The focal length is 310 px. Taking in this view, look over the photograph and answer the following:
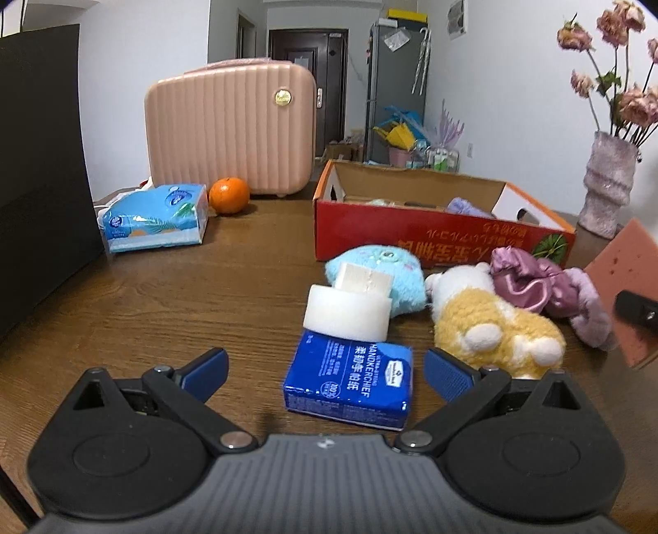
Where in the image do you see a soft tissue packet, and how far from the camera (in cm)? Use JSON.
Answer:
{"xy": [154, 217], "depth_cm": 33.2}

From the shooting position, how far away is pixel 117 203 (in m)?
0.33

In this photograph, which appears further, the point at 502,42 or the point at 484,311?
the point at 502,42

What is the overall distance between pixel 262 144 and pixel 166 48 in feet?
8.73

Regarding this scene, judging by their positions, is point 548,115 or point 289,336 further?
point 548,115

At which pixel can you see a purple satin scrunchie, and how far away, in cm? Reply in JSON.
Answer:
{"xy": [523, 280], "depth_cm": 23.8}

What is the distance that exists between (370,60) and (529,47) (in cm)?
197.0

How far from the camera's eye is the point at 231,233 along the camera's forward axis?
397 mm

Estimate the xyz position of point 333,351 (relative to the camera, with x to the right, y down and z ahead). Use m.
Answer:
(0.004, 0.049, 0.191)

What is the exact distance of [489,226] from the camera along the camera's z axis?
29.6 centimetres

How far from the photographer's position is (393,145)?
259.0 centimetres

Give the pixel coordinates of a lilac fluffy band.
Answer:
(587,316)

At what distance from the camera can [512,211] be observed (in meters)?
0.45

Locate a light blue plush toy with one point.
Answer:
(382,267)

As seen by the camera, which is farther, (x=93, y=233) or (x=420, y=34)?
(x=420, y=34)

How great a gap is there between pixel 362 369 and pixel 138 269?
28.7cm

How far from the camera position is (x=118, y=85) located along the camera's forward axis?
6.645 feet

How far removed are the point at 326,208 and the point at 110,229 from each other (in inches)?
10.80

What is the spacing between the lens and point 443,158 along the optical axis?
1827mm

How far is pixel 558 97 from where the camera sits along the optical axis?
79.5 centimetres

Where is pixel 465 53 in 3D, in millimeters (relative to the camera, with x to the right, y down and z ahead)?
(957, -1540, 1562)

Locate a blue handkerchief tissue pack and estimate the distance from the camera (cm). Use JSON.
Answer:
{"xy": [349, 380], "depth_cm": 17.2}

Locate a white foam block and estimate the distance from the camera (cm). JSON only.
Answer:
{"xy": [347, 313], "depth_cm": 19.4}
